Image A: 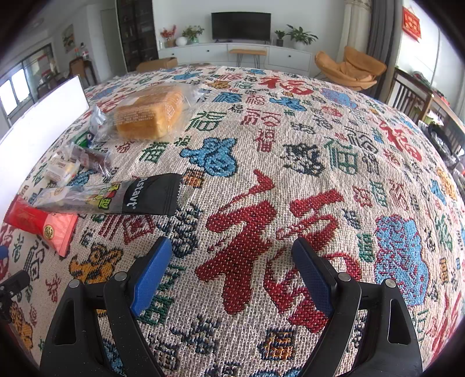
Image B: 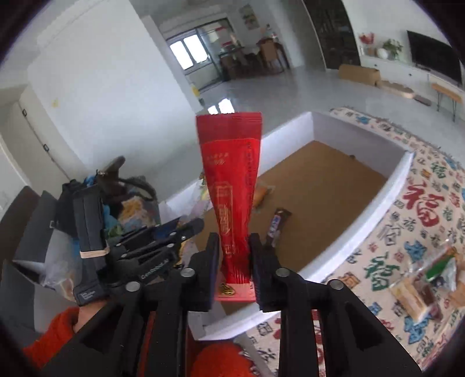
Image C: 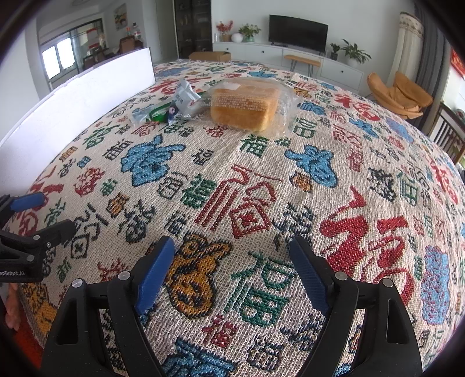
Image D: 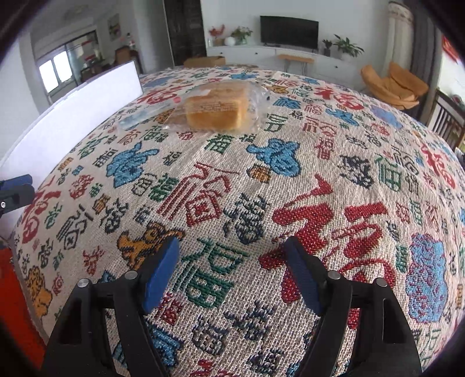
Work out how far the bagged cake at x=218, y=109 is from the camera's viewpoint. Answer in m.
I'd say 0.183 metres.
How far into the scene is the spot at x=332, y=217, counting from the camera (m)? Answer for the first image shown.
Around 0.128 metres.
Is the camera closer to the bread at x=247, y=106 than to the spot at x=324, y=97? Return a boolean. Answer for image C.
True
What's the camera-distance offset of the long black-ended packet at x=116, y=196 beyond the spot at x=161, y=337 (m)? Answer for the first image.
It's 0.044 metres farther away.
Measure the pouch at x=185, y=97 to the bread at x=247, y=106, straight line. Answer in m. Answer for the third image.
Estimated: 0.074 metres.
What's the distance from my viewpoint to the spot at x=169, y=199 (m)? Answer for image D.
About 0.153 metres.
